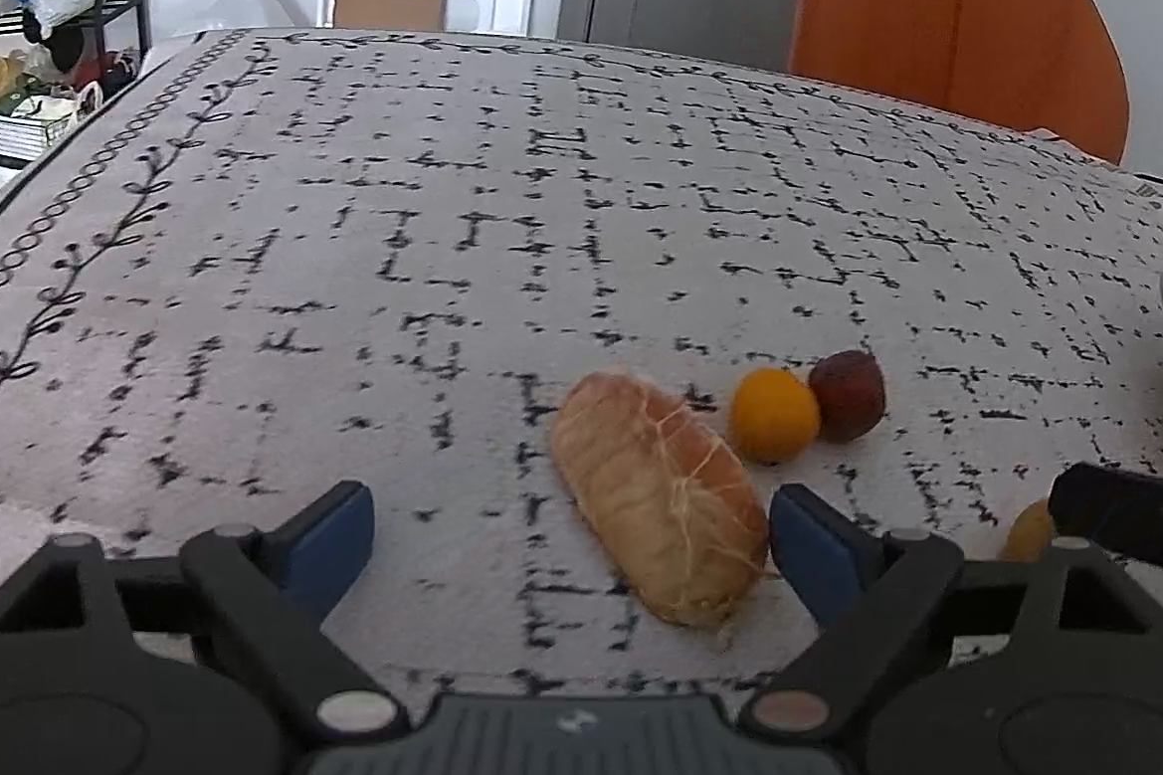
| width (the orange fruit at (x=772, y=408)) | 2.3 centimetres |
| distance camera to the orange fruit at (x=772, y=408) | 18.2 centimetres |
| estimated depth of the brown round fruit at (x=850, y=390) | 18.8 centimetres |
